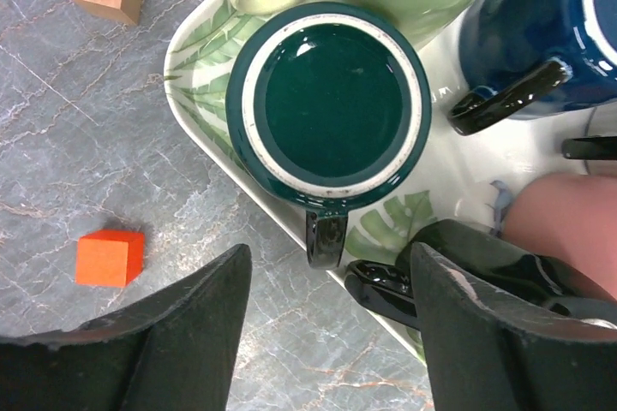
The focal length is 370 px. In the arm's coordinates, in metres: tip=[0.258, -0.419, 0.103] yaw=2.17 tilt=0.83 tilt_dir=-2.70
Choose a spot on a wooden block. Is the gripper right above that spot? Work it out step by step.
Wooden block: pixel (110, 254)
Spot straight below the gripper: (323, 246)
Error right in the image ~ -0.108 m
Error up in the image ~ -0.010 m
Image right, in the arm's axes = (cos(yaw), sin(yaw)) = (cos(2.17), sin(2.17)) = (-0.564, 0.826)
Image up, in the arm's axes = (-sin(yaw), cos(yaw)) = (-0.826, -0.564)
Move = error right * image right + error up * image up = -0.108 * (-0.564, 0.826) + (-0.010) * (-0.826, -0.564) = (0.069, -0.084) m
New position = tip + move = (0.258, -0.419) + (0.069, -0.084) = (0.327, -0.503) m
Distance to move = sqrt(0.069**2 + (-0.084)**2) = 0.109 m
Lined up (within 0.02 m)? 0.109 >= 0.02, so no
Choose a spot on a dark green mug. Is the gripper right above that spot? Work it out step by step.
Dark green mug: pixel (329, 104)
Spot straight below the gripper: (323, 246)
Error right in the image ~ 0.000 m
Error up in the image ~ 0.058 m
Image right, in the arm's axes = (cos(yaw), sin(yaw)) = (cos(2.17), sin(2.17)) = (-0.564, 0.826)
Image up, in the arm's axes = (-sin(yaw), cos(yaw)) = (-0.826, -0.564)
Move = error right * image right + error up * image up = 0.000 * (-0.564, 0.826) + 0.058 * (-0.826, -0.564) = (-0.048, -0.033) m
New position = tip + move = (0.258, -0.419) + (-0.048, -0.033) = (0.210, -0.452) m
Distance to move = sqrt((-0.048)**2 + (-0.033)**2) = 0.058 m
Lined up (within 0.02 m)? 0.058 >= 0.02, so no
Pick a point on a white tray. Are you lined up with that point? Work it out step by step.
White tray: pixel (508, 153)
Spot straight below the gripper: (323, 246)
Error right in the image ~ 0.133 m
Error up in the image ~ 0.047 m
Image right, in the arm's axes = (cos(yaw), sin(yaw)) = (cos(2.17), sin(2.17)) = (-0.564, 0.826)
Image up, in the arm's axes = (-sin(yaw), cos(yaw)) = (-0.826, -0.564)
Move = error right * image right + error up * image up = 0.133 * (-0.564, 0.826) + 0.047 * (-0.826, -0.564) = (-0.114, 0.083) m
New position = tip + move = (0.258, -0.419) + (-0.114, 0.083) = (0.144, -0.336) m
Distance to move = sqrt((-0.114)**2 + 0.083**2) = 0.141 m
Lined up (within 0.02 m)? 0.141 >= 0.02, so no
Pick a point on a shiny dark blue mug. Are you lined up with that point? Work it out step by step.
Shiny dark blue mug: pixel (559, 56)
Spot straight below the gripper: (323, 246)
Error right in the image ~ 0.104 m
Error up in the image ~ 0.084 m
Image right, in the arm's axes = (cos(yaw), sin(yaw)) = (cos(2.17), sin(2.17)) = (-0.564, 0.826)
Image up, in the arm's axes = (-sin(yaw), cos(yaw)) = (-0.826, -0.564)
Move = error right * image right + error up * image up = 0.104 * (-0.564, 0.826) + 0.084 * (-0.826, -0.564) = (-0.128, 0.039) m
New position = tip + move = (0.258, -0.419) + (-0.128, 0.039) = (0.130, -0.380) m
Distance to move = sqrt((-0.128)**2 + 0.039**2) = 0.134 m
Lined up (within 0.02 m)? 0.134 >= 0.02, so no
